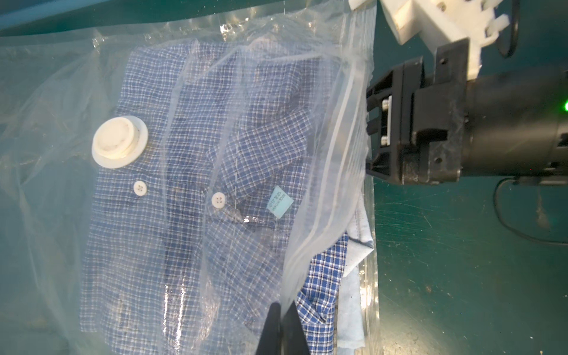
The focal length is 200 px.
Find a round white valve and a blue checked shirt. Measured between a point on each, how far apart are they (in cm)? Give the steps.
Round white valve: pixel (121, 136), depth: about 21.7 cm
Blue checked shirt: pixel (180, 282), depth: about 20.2 cm
Offset in the image plane: about 16.1 cm
Depth offset = 21.7 - 20.2 = 1.5 cm
Distance = sqrt(offset in the image plane^2 + depth offset^2) = sqrt(16.1^2 + 1.5^2) = 16.2 cm
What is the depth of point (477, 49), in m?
0.116
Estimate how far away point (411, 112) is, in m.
0.114
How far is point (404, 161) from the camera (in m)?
0.118
